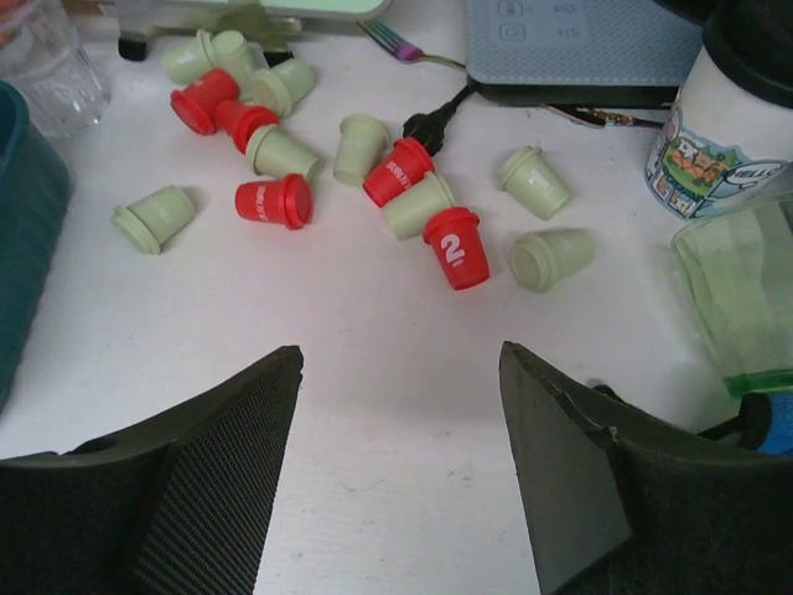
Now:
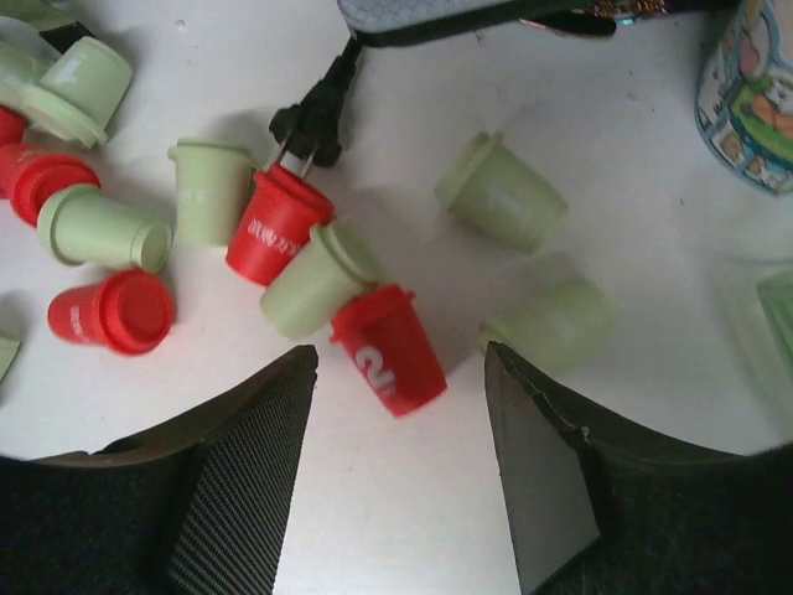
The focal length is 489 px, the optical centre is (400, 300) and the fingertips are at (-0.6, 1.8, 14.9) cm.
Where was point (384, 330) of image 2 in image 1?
[463, 228]
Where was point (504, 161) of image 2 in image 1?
[541, 161]
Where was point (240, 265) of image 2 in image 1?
[372, 190]
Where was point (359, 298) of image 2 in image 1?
[450, 209]
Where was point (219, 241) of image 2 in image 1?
[361, 174]
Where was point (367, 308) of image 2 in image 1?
[455, 213]
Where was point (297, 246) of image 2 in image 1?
[411, 184]
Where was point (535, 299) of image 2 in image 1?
[550, 232]
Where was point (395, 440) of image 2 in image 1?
[448, 311]
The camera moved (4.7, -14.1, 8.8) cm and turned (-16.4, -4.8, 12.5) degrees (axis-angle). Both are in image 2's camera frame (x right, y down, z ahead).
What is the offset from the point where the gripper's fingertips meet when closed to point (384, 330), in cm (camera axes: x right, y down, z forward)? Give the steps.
Match in image 1: (463, 228)
Lens distortion: small
With the camera's turn undone = (463, 228) rotated by (16.4, 4.8, -12.5) degrees = (478, 55)
Shift in y = 55 − 330 = -275 px
Pixels from centre = 55 − 300 = -245 px
Depth = (focal length × move down − pixels from centre × move ahead) ÷ shift = (489 × (-14.1) − (-245) × 8.8) ÷ (-275) = (-6894.9 − (-2156)) ÷ (-275) = -4738.9 ÷ (-275) = 17.2 cm
Right of the camera = (x − centre x) × depth ÷ focal length = (384 − 400) × 17.2 ÷ 489 = -0.6 cm
Down from the camera = (y − centre y) × depth ÷ focal length = (330 − 300) × 17.2 ÷ 489 = 1.1 cm
From the fingertips = (right, down, depth) − fingertips = (-0.6, 1.1, 17.2) − (-0.6, 1.8, 14.9) = (0.0, -0.7, 2.3) cm
Would the fingertips close on that exact spot? no
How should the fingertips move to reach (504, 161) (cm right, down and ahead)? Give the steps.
Match in image 1: (541, 161)
Lens distortion: small
With the camera's turn undone = (541, 161) rotated by (16.4, 4.8, -12.5) degrees = (555, -54)
Shift in y = -54 − 161 = -215 px
Pixels from centre = -54 − 300 = -354 px
Depth = (focal length × move down − pixels from centre × move ahead) ÷ shift = (489 × (-14.1) − (-354) × 8.8) ÷ (-215) = (-6894.9 − (-3115.2)) ÷ (-215) = -3779.7 ÷ (-215) = 17.6 cm
Right of the camera = (x − centre x) × depth ÷ focal length = (504 − 400) × 17.6 ÷ 489 = 3.7 cm
Down from the camera = (y − centre y) × depth ÷ focal length = (161 − 300) × 17.6 ÷ 489 = -5.0 cm
From the fingertips = (right, down, depth) − fingertips = (3.7, -5.0, 17.6) − (-0.6, 1.8, 14.9) = (4.3, -6.8, 2.7) cm
Would the fingertips close on that exact spot? no
